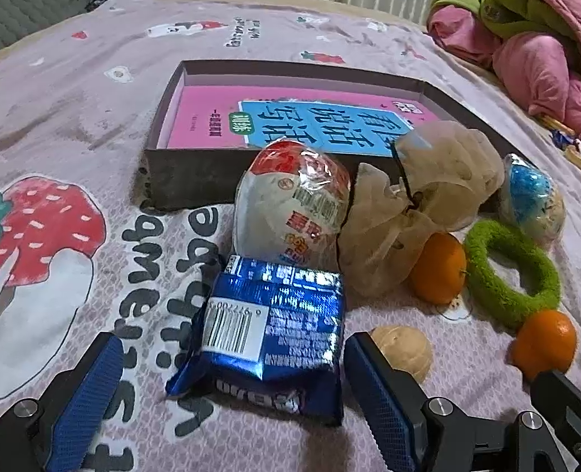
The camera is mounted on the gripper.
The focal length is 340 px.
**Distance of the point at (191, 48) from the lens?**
44.4 centimeters

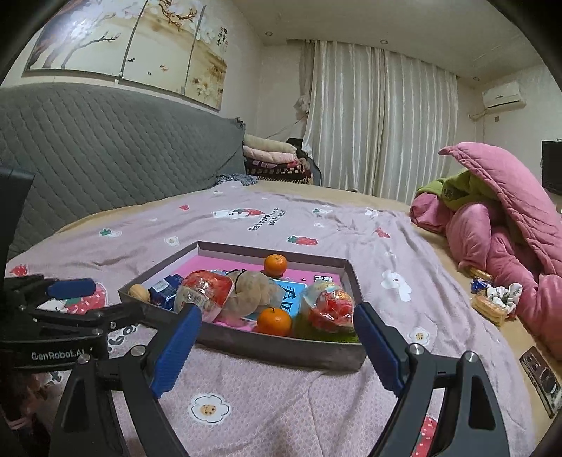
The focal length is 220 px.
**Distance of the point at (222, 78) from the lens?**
154.8 centimeters

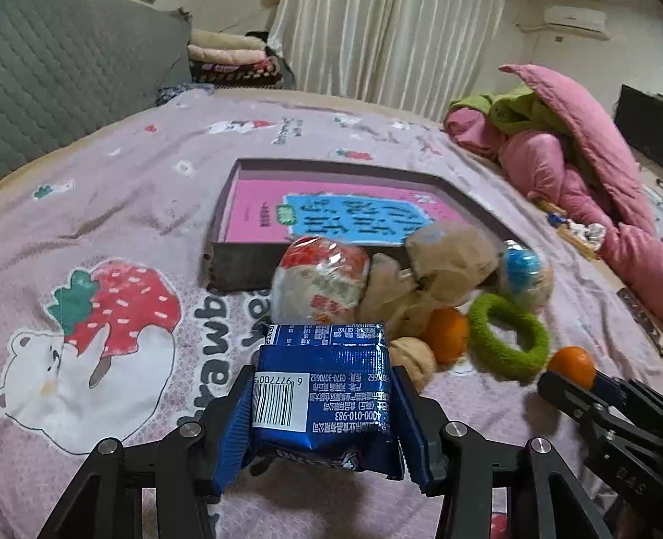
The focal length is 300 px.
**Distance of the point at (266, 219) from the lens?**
28.0 centimeters

